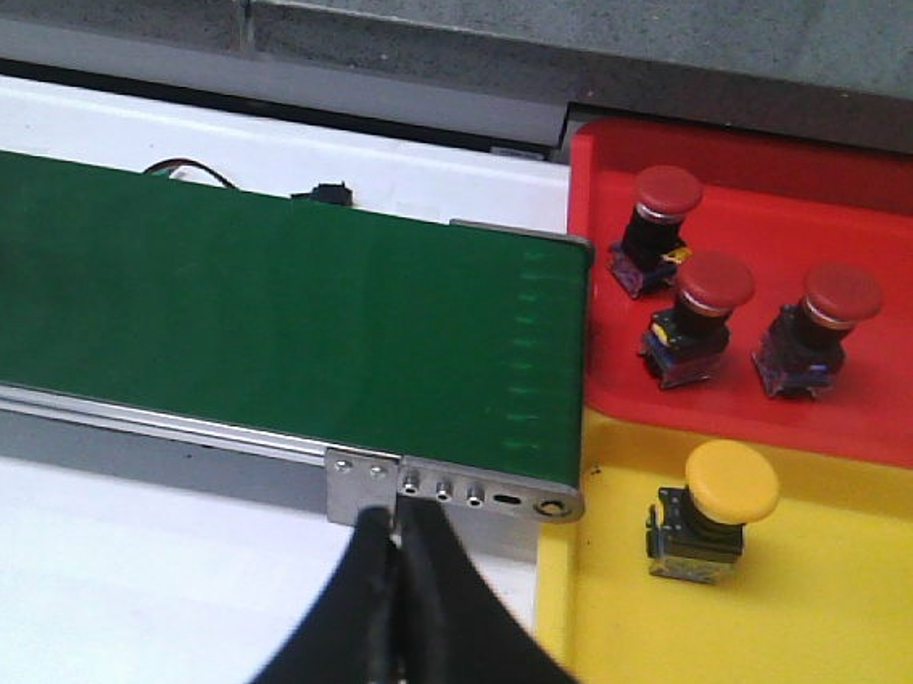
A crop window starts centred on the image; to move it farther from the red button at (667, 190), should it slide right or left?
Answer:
left
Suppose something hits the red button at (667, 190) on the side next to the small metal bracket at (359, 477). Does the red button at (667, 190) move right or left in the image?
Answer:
right
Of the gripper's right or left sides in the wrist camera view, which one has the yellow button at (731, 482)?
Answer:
right
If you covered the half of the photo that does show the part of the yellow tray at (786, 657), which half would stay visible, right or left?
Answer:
left
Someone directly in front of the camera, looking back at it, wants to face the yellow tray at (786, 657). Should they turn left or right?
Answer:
left
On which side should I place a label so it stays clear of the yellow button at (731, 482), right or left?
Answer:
left
